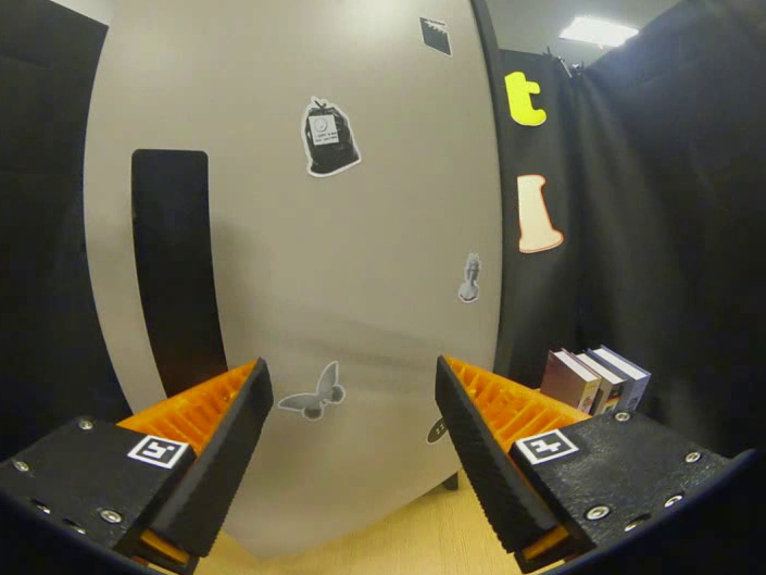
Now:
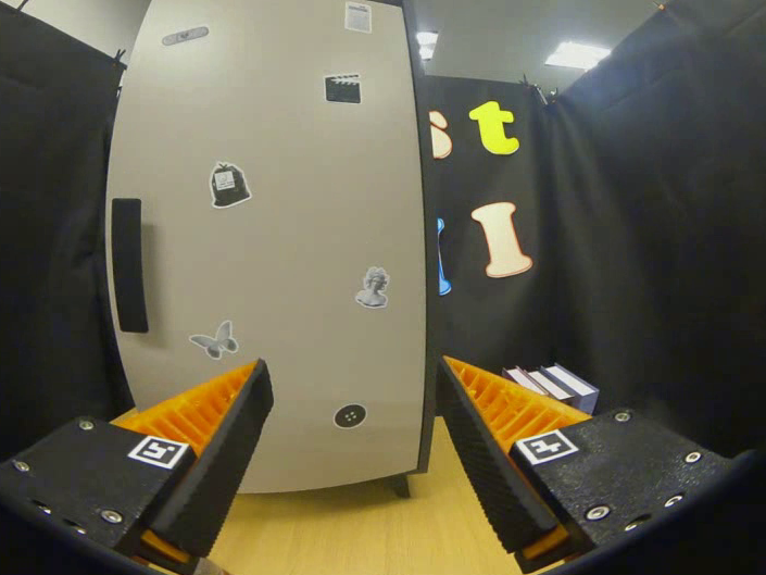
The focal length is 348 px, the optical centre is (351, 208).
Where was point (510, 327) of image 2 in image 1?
[540, 306]
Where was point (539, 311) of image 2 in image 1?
[568, 290]
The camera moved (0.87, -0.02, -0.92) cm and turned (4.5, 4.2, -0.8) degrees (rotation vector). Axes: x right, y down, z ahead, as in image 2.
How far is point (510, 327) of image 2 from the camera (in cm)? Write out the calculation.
Same point in image 1: (540, 306)
Lens distortion: too large to triangulate
Depth by eye: about 91.6 cm
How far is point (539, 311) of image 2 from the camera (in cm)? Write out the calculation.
Same point in image 1: (568, 290)
Lens distortion: too large to triangulate
Depth by eye: about 91.8 cm
